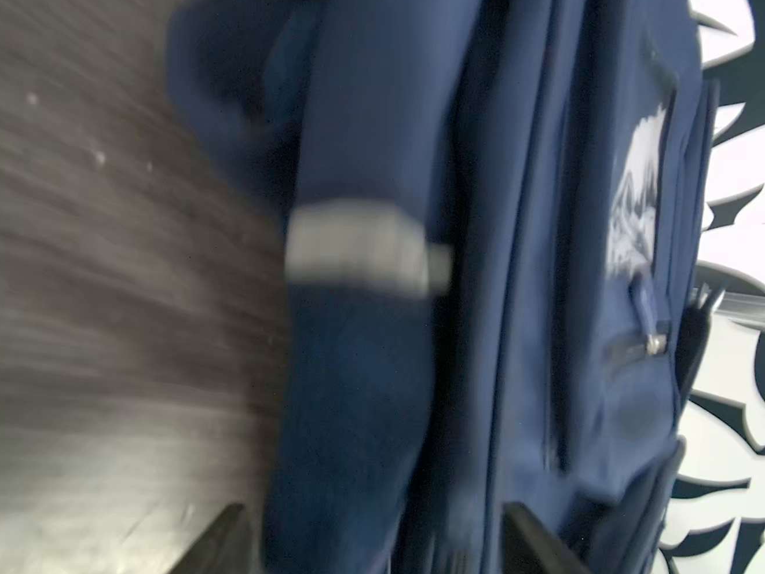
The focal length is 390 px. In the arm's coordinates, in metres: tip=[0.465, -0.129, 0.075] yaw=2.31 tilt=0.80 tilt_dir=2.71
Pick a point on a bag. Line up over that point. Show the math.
Bag: at (482, 117)
Where the gripper would land: (251, 445)
Gap right in the picture ~ 0.030 m
Gap up in the picture ~ 0.092 m
Picture right, in the arm's axes = (cos(yaw), sin(yaw)) = (cos(2.31), sin(2.31)) = (-0.674, 0.739)
Picture up, in the arm's axes = (-sin(yaw), cos(yaw)) = (-0.739, -0.674)
Move = gap right * picture right + gap up * picture up = 0.030 * (-0.674, 0.739) + 0.092 * (-0.739, -0.674) = (-0.088, -0.040) m
Target = tip + move = (0.465, -0.129) + (-0.088, -0.040) = (0.377, -0.169) m
Length of the move = sqrt((-0.088)**2 + (-0.040)**2) = 0.097 m
Lined up before the move (within 0.02 m)? 0.097 >= 0.02, so no
